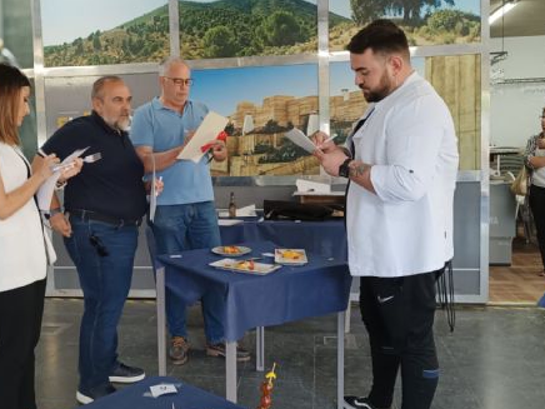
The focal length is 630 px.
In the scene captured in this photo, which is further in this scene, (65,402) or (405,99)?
(65,402)

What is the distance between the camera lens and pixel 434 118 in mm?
2548

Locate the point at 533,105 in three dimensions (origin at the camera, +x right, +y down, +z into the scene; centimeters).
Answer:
(617, -235, 1541)

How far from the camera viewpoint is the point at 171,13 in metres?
5.80

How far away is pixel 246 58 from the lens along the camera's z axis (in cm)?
575

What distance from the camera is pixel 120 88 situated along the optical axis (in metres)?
3.27

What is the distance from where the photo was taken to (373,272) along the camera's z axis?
8.74 feet

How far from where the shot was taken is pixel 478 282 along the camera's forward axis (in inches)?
223

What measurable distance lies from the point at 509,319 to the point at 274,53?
3.01 metres

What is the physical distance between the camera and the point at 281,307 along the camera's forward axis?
2.92 m

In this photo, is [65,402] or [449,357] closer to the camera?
[65,402]

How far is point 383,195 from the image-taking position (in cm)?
254

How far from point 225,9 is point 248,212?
2.01 metres

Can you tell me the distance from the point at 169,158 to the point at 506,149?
36.2 ft

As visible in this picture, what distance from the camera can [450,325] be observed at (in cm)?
499

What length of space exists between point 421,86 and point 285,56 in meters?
3.25

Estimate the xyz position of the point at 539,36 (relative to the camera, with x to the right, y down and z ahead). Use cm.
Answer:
(626, -395, 1524)

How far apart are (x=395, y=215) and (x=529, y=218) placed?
684 cm

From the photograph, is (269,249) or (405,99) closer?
(405,99)

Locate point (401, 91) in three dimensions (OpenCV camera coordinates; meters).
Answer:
(0.53, -0.46, 2.62)

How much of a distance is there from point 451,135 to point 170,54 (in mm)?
3757

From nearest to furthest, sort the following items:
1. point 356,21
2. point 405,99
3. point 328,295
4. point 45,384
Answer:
1. point 405,99
2. point 328,295
3. point 45,384
4. point 356,21

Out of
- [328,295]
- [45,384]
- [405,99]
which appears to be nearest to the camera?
[405,99]
